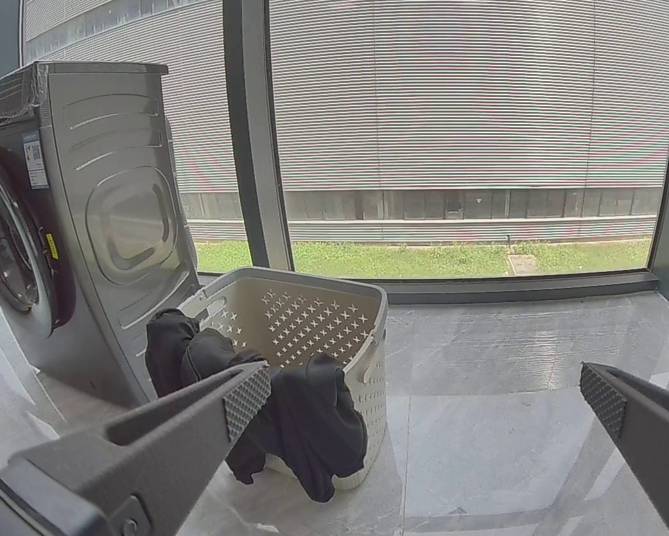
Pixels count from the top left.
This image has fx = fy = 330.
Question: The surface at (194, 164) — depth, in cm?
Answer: ~120.4 centimeters.

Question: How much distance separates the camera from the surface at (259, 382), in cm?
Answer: ~11.9 centimeters.

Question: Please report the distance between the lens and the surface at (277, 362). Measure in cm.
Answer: ~87.2 centimeters.

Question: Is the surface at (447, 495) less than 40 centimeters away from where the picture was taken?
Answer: No.

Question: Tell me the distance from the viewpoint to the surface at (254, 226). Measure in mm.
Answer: ~1077 millimeters.

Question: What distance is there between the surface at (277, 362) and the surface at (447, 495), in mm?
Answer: ~498 millimeters.

